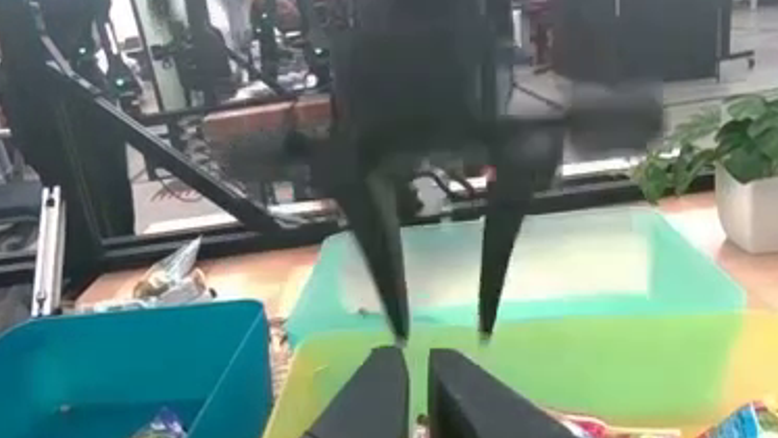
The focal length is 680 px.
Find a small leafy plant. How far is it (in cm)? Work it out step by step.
Position in the image: (764, 128)
Opposite edges: (730, 101), (755, 177)
Size in pixels = √((755 - 730)² + (177 - 101)²) = 80 px
Physical size ≈ 6.3 cm
Distance from the camera = focal length · physical size / size in pixels = 680 · 6.3 / 80 = 53.5 cm
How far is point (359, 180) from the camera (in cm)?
27.7
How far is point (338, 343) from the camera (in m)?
0.363
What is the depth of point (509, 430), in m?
0.075
